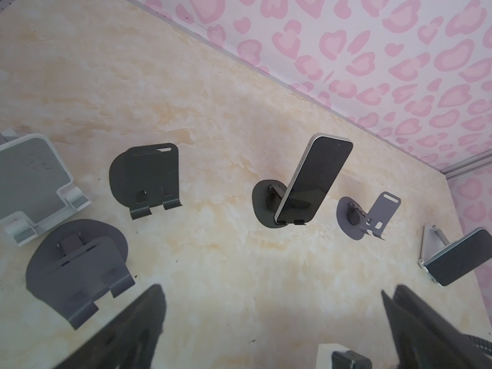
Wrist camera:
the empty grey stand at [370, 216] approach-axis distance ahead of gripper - 28 cm.
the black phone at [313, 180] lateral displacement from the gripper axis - Right by 6 cm.
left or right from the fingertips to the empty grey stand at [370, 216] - Right.
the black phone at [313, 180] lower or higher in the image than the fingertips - Higher.
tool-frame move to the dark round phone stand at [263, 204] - Left by 2 cm, down by 15 cm and forward by 27 cm.
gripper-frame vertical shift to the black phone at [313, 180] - Down by 8 cm.
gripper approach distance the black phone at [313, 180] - 22 cm.
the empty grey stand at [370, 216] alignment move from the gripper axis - Right by 18 cm and down by 19 cm.
